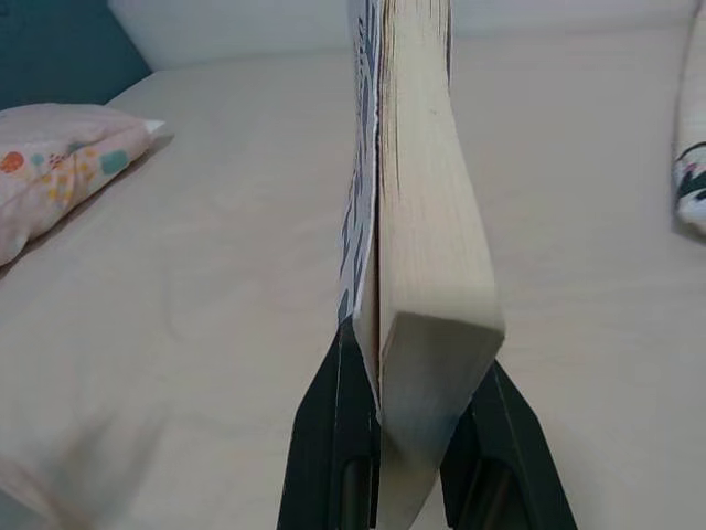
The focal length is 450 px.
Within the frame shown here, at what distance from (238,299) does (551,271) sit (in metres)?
0.308

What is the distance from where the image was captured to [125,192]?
748 millimetres

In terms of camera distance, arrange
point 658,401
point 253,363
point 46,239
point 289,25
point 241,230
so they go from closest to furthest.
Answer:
point 658,401 < point 253,363 < point 241,230 < point 46,239 < point 289,25

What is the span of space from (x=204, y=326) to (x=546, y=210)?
36.4 cm

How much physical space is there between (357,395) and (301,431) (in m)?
0.010

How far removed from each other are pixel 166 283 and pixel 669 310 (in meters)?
0.502

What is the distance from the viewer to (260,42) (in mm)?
946

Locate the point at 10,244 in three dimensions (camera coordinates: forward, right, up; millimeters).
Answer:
(649, -505, 24)

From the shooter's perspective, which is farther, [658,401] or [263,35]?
[263,35]

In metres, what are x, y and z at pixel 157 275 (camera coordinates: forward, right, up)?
(0.549, -0.244, -0.018)

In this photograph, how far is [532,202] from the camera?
1.480ft

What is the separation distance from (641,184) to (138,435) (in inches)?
20.29

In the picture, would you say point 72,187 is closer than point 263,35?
Yes

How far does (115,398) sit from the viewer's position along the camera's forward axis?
0.426 m

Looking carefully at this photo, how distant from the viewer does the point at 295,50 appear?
92.3 cm

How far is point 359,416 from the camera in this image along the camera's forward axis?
0.068 meters

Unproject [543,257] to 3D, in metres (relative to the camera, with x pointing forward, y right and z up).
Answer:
(0.399, 0.168, 0.003)

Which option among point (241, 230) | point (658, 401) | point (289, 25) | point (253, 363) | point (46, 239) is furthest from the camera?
point (289, 25)

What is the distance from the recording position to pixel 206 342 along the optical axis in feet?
1.454

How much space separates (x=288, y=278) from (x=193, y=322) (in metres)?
0.110

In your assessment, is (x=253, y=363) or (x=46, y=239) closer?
(x=253, y=363)

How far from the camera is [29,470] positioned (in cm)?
39.8

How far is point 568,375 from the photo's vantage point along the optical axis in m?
0.312
